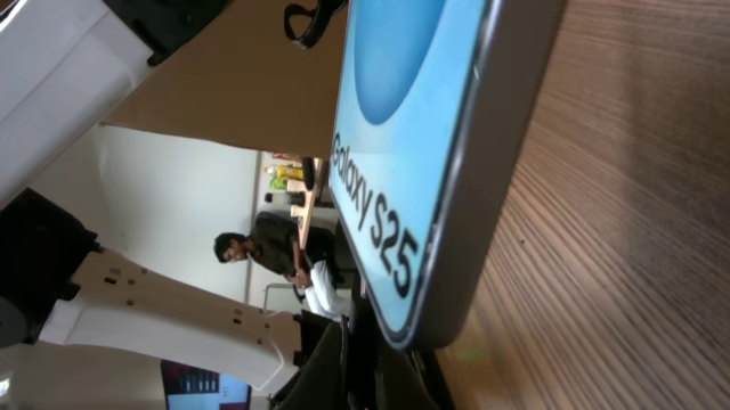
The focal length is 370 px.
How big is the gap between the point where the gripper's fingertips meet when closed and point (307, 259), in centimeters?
269.2

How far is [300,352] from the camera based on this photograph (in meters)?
0.357

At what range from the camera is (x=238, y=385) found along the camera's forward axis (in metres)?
1.640

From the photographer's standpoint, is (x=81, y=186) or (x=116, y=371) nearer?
(x=81, y=186)

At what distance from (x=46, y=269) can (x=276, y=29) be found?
22.25 inches

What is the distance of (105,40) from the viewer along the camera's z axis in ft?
0.575

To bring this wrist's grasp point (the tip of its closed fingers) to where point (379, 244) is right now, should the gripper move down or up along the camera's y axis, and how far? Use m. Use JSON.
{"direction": "up", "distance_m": 0.028}

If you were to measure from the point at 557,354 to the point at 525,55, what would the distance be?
27.2cm

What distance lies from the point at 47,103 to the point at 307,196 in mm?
2183

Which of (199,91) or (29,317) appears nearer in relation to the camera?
(29,317)

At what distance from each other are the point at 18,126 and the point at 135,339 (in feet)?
0.604

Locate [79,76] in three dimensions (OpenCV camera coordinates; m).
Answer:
(-0.141, -0.063, 0.182)

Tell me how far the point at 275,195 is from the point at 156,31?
2.389 m

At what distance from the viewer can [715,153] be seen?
0.172 meters

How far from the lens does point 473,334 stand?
0.344 meters

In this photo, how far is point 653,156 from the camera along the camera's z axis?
0.655 feet

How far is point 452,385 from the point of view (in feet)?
1.228

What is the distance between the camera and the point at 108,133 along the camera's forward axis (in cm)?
271.4

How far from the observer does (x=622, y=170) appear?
0.216 m

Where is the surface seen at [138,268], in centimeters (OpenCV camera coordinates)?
(-19.0, 5.5, 31.3)

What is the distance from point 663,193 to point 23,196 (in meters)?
0.418

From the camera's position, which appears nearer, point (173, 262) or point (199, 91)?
point (199, 91)

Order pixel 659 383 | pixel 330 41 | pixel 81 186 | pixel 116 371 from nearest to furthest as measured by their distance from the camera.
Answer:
pixel 659 383 < pixel 330 41 < pixel 81 186 < pixel 116 371

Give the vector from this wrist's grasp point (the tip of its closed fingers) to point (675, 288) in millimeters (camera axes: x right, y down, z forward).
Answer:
(157, 8, 88)

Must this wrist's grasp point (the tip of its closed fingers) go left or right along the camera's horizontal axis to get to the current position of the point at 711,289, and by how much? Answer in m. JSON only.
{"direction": "right", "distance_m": 0.161}

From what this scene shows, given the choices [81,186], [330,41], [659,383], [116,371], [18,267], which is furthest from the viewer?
[116,371]

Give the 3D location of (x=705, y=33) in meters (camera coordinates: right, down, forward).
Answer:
(0.170, -0.084, 0.181)
